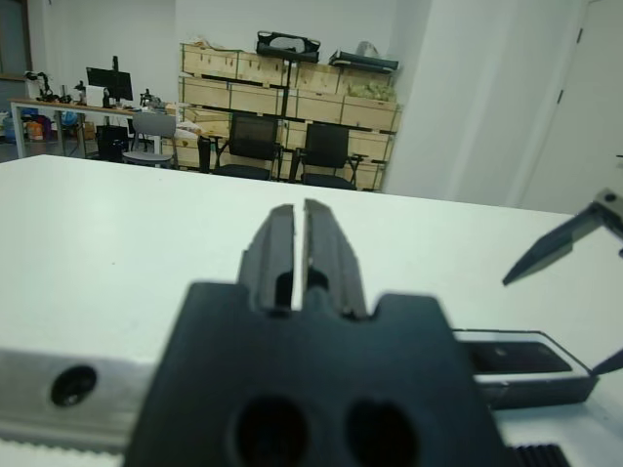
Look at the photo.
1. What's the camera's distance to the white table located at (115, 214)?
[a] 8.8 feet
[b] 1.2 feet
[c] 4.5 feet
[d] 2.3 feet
[b]
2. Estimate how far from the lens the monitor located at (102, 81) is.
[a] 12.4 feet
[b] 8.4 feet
[b]
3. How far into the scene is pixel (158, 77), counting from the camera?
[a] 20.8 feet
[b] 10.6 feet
[b]
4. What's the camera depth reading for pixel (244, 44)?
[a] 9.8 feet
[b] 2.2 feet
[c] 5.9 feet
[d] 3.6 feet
[a]
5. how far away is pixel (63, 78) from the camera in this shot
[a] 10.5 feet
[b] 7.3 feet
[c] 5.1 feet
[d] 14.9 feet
[a]
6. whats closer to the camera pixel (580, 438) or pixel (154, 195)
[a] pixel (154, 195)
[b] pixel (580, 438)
[b]
